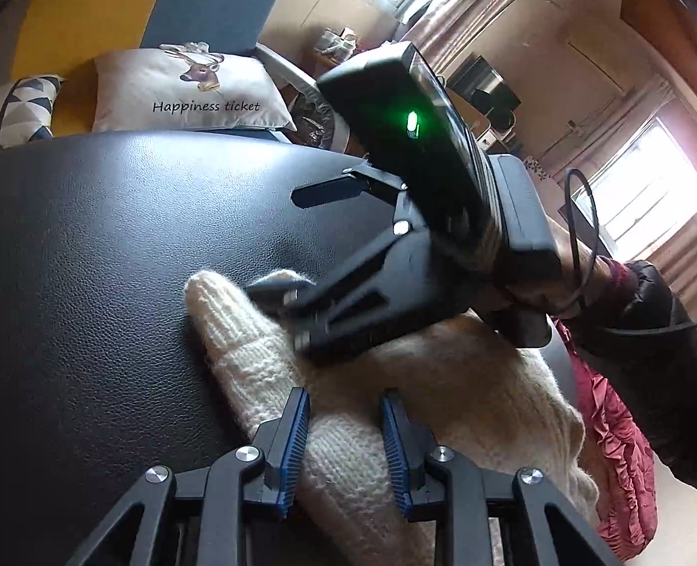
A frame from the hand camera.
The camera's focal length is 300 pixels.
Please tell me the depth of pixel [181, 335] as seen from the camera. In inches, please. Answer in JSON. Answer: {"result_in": 5.7}
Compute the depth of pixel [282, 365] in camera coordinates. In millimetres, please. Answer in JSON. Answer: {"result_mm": 121}
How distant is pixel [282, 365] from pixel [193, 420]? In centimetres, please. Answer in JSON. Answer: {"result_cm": 5.6}
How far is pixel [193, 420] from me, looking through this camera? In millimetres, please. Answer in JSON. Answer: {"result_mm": 121}
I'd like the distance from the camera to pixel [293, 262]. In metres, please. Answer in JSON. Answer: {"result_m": 0.226}
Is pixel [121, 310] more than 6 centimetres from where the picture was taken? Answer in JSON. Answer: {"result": true}
